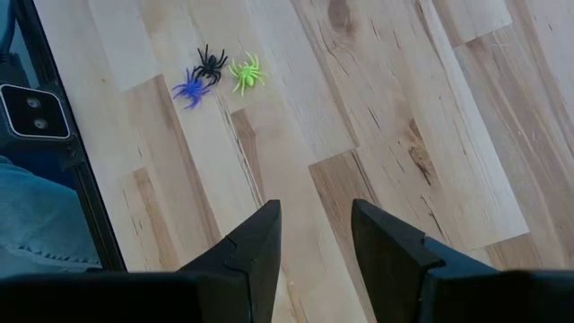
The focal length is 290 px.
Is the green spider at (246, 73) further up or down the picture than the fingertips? Up
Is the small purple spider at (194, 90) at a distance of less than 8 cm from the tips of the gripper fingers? No
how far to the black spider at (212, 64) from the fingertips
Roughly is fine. 19 cm
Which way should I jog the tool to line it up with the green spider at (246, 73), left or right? Left
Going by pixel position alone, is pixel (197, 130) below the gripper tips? No
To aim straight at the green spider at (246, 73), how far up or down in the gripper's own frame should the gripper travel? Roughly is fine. 4 cm up
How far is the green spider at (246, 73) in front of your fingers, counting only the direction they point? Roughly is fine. 15 cm
